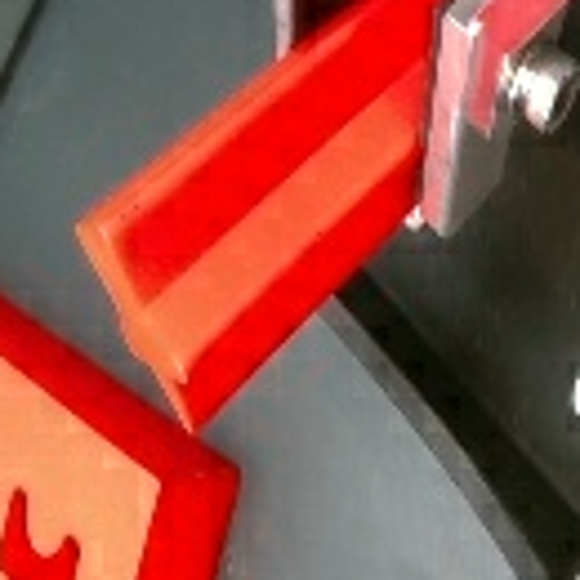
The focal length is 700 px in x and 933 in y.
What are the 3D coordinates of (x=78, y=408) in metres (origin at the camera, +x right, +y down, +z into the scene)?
(-0.082, 0.034, 0.278)

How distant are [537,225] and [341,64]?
0.392 feet

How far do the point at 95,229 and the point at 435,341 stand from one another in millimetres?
154

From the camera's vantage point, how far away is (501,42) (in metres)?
0.110

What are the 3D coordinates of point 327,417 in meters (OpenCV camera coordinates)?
(0.015, 0.036, 0.269)

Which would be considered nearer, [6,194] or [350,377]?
[350,377]

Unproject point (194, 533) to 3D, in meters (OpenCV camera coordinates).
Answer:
(-0.036, 0.069, 0.269)

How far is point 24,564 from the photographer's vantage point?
0.939 feet

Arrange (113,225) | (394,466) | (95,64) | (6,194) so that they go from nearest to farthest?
(113,225) < (394,466) < (95,64) < (6,194)

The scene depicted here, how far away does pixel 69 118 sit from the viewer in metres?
0.359

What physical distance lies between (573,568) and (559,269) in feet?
0.252

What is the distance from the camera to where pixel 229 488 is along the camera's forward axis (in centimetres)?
28.3

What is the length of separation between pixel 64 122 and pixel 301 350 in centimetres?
16.6

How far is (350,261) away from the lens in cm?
13.1

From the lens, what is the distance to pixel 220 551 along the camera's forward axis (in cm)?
28.8

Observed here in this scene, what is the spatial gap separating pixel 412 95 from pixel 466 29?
0.094 ft

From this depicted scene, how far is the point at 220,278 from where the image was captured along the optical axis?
11.8 centimetres

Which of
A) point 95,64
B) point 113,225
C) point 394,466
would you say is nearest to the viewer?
point 113,225

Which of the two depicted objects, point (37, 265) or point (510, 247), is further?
point (37, 265)

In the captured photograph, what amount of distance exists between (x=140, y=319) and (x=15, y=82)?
30.9 centimetres

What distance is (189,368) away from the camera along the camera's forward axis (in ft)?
0.365

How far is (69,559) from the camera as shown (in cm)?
27.8

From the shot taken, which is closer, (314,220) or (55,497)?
(314,220)
